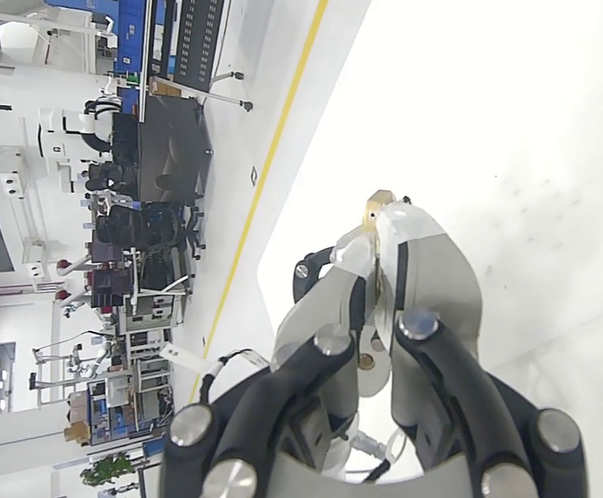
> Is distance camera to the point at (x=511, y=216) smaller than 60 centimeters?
yep
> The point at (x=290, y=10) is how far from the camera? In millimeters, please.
Depth: 2292 millimeters.
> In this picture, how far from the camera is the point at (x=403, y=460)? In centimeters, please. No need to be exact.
Close to 47 centimeters.
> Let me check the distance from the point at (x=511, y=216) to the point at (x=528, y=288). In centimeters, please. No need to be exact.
Somewhere around 6 centimeters.
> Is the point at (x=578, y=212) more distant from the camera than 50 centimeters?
nope
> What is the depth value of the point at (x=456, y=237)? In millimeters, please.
The depth is 355 millimeters.
